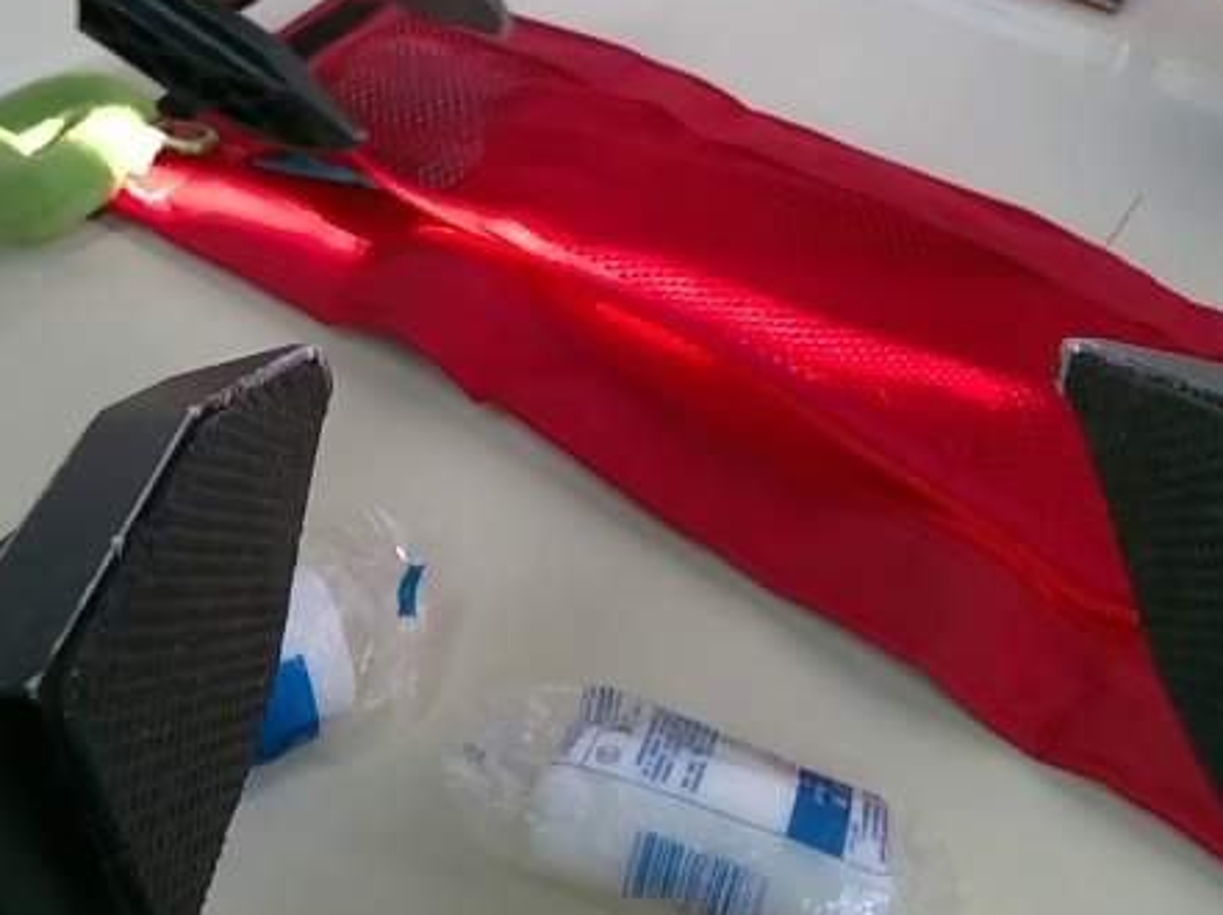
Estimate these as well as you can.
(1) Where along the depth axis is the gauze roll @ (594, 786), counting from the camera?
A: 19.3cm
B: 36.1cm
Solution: A
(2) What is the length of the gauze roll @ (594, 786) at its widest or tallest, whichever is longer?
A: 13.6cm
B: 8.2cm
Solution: B
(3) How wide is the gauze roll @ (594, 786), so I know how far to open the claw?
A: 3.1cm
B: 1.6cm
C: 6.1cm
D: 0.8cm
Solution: A
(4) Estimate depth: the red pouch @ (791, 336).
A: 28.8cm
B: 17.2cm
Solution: A
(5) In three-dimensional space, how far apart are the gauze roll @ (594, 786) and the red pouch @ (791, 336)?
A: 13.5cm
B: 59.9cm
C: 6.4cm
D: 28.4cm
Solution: A
